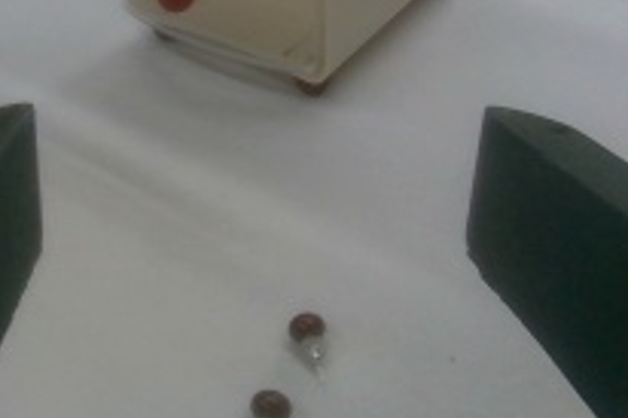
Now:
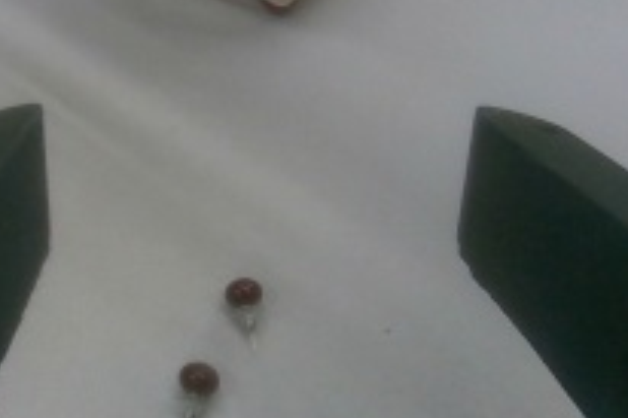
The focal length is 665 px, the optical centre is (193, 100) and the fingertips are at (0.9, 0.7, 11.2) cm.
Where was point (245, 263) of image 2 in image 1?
[304, 303]
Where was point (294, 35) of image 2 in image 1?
[328, 111]
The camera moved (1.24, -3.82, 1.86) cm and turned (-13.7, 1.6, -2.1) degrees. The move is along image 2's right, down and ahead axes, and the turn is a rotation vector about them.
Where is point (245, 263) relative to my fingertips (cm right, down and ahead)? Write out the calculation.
Same point in image 1: (304, 303)
Lens distortion: small
Corrected for the turn = (304, 303) rotated by (13.7, -1.6, 2.1) degrees = (276, 141)
Parallax in y = 141 - 263 = -122 px
Pixels from centre = 141 - 100 = 41 px
Depth = (focal length * move down - pixels from centre * move ahead) / parallax = (665 * (-3.82) - 41 * 1.86) / (-122) = (-2540.3 - 76.26) / (-122) = -2616.56 / (-122) = 21.4 cm
Right of the camera = (x - centre x) * depth / focal length = (245 - 193) * 21.4 / 665 = 1.7 cm
Down from the camera = (y - centre y) * depth / focal length = (263 - 100) * 21.4 / 665 = 5.2 cm
Offset = (right, down, depth) - fingertips = (1.7, 5.2, 21.4) - (0.9, 0.7, 11.2) = (0.8, 4.5, 10.2) cm
Would closing now pinch that exact spot? no
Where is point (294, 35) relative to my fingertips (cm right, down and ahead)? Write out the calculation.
Same point in image 1: (328, 111)
Lens distortion: small
Corrected for the turn = (328, 111) rotated by (13.7, -1.6, 2.1) degrees = (314, -45)
Parallax in y = -45 - 35 = -80 px
Pixels from centre = -45 - 100 = -145 px
Depth = (focal length * move down - pixels from centre * move ahead) / parallax = (665 * (-3.82) - (-145) * 1.86) / (-80) = (-2540.3 - (-269.7)) / (-80) = -2270.6 / (-80) = 28.4 cm
Right of the camera = (x - centre x) * depth / focal length = (294 - 193) * 28.4 / 665 = 4.3 cm
Down from the camera = (y - centre y) * depth / focal length = (35 - 100) * 28.4 / 665 = -2.8 cm
Offset = (right, down, depth) - fingertips = (4.3, -2.8, 28.4) - (0.9, 0.7, 11.2) = (3.4, -3.5, 17.2) cm
Would closing now pinch that exact spot? no
